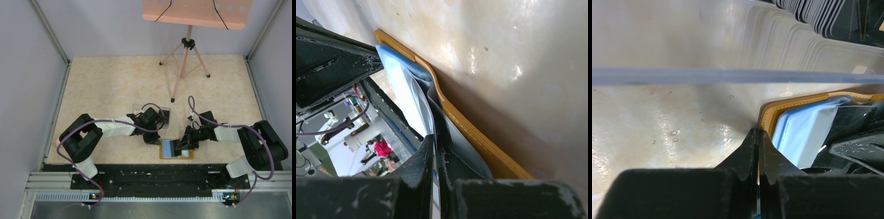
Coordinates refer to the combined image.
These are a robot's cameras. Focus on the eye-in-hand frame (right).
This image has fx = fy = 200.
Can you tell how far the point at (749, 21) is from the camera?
9.1 cm
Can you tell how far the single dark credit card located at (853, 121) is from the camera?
16.8 cm
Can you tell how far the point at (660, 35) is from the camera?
8.3 cm
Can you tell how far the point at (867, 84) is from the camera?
16.0 cm
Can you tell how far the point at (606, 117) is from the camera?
9.9 cm
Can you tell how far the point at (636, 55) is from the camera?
8.4 cm
